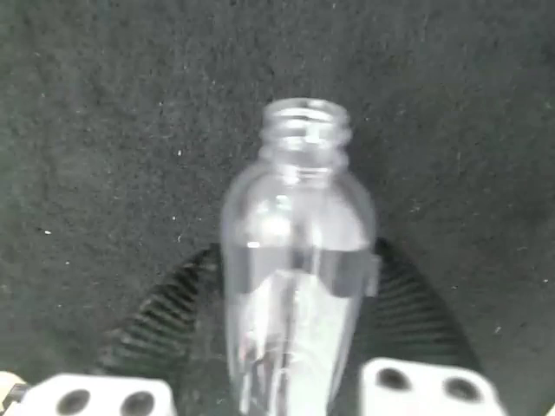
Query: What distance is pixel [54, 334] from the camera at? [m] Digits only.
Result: 0.175
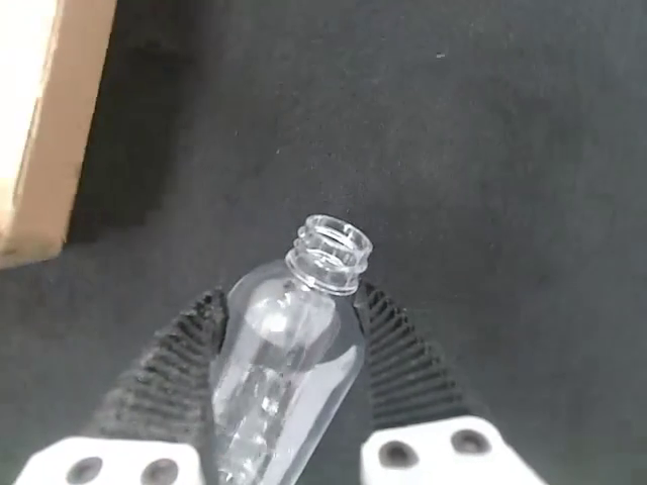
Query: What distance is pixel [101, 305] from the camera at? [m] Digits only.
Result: 0.164
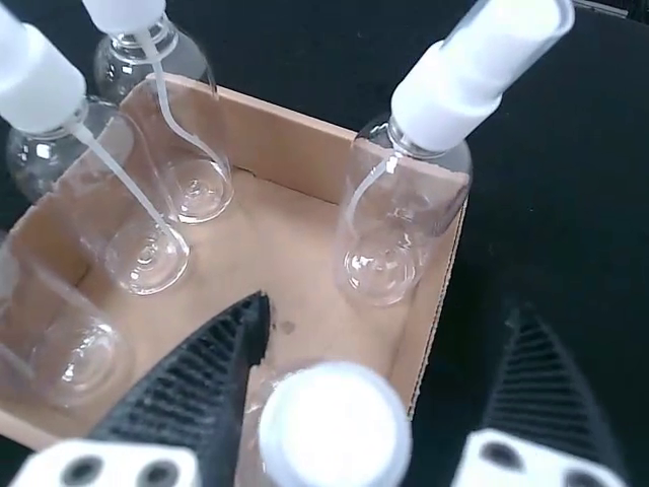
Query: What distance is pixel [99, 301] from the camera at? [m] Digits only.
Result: 0.211
